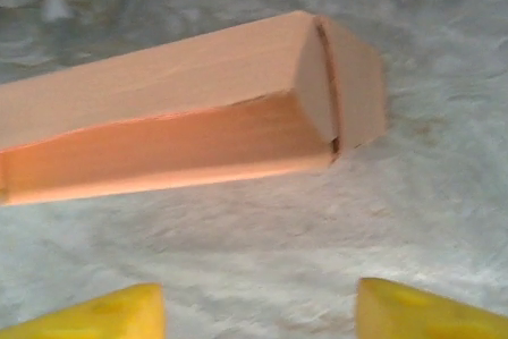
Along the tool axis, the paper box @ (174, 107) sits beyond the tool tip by 3.7 cm.
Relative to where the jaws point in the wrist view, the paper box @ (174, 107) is 3.0 cm up.
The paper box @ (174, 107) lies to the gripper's left.
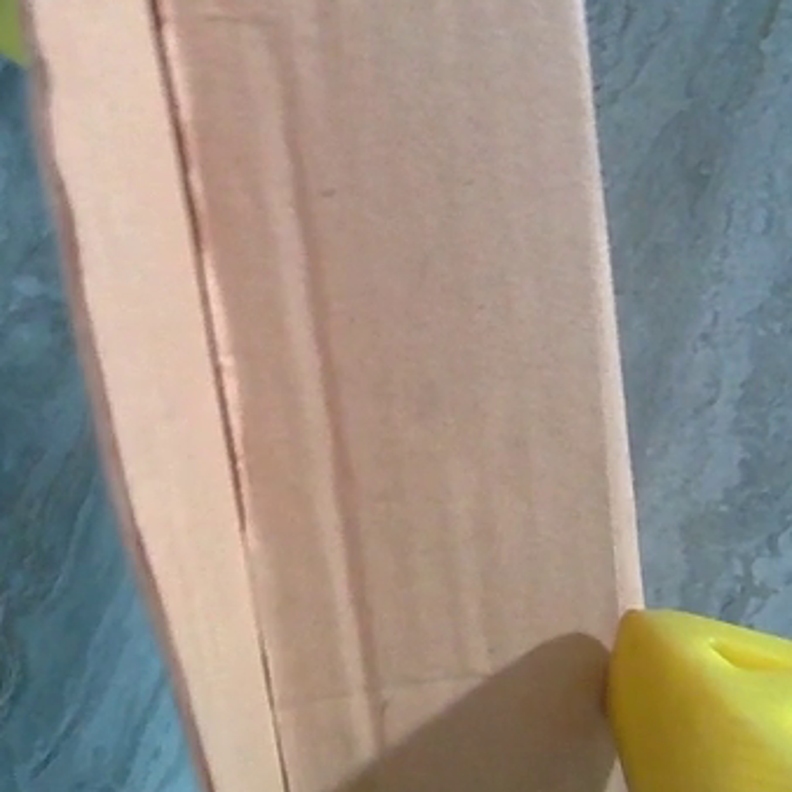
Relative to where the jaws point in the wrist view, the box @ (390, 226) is 4.5 cm up.
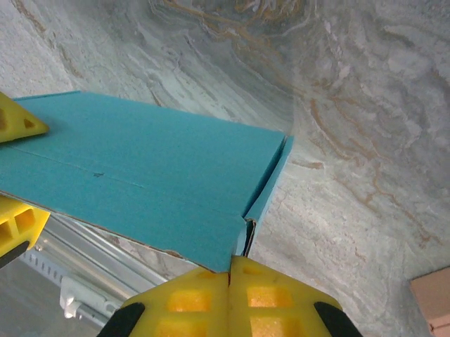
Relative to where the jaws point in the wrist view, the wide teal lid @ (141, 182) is 1.9 cm up.
